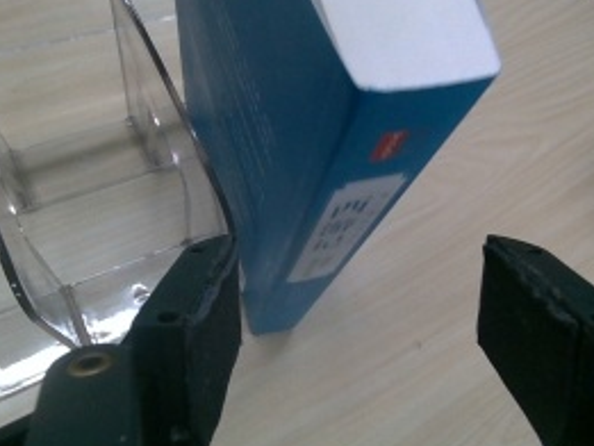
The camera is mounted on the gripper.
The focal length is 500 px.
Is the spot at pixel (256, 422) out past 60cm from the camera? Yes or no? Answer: no
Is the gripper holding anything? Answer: No, it's open.
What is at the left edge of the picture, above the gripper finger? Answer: It is a clear plastic holder.
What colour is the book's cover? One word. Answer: Blue
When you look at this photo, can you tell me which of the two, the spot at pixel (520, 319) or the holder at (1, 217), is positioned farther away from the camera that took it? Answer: the holder at (1, 217)
